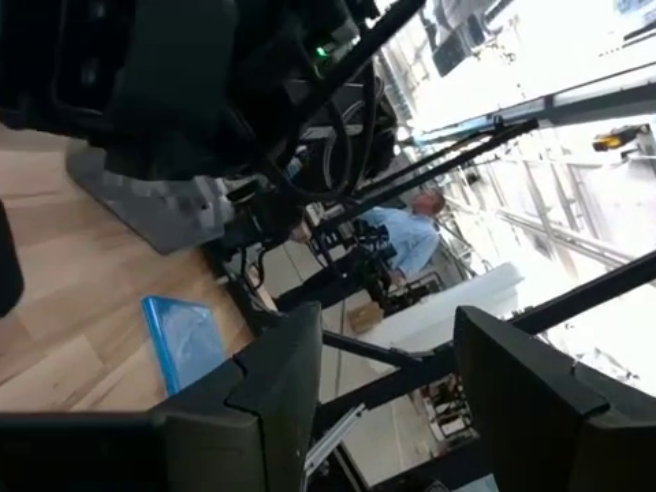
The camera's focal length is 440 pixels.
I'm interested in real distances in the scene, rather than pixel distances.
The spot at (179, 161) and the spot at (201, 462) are 138 mm apart.
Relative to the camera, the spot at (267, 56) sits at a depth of 197 mm.
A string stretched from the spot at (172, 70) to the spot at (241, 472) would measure 132 mm.
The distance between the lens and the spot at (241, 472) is 51 mm.
